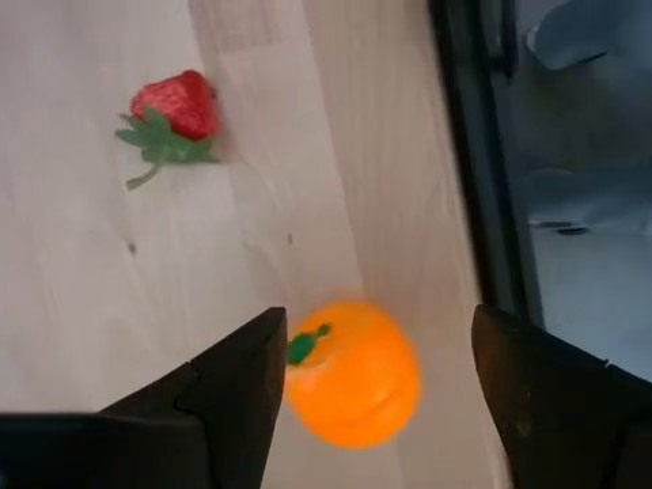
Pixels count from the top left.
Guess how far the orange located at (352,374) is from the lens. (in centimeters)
approximately 15.4 centimeters
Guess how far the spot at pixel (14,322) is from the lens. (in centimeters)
approximately 19.0 centimeters
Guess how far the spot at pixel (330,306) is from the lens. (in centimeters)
approximately 18.6 centimeters
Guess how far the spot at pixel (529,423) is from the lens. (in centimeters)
approximately 8.0 centimeters
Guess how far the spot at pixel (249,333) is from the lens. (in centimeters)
approximately 9.2 centimeters
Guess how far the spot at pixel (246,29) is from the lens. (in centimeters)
approximately 17.9 centimeters
